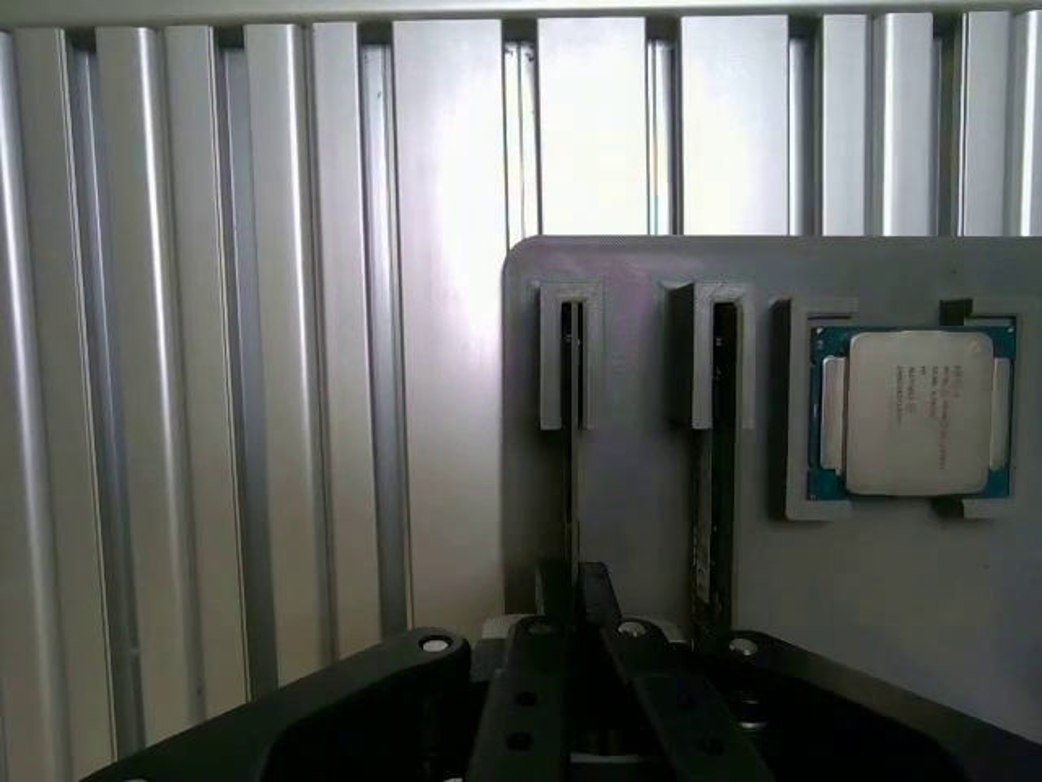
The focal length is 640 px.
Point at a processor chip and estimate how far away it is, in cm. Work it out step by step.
Position in the image: (914, 409)
Edge pixels: (919, 329), (919, 496)
Apparent span = 496 − 329 = 167 px
Real span ≈ 4.2 cm
Distance from the camera = focal length × real span ÷ apparent span = 640 × 4.2 ÷ 167 = 16.1 cm
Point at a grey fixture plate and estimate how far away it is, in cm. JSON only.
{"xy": [635, 523], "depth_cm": 17.4}
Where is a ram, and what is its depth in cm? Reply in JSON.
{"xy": [569, 393], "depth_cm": 15.2}
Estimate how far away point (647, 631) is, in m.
0.108
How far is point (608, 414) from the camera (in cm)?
17.3
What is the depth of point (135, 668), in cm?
18.4
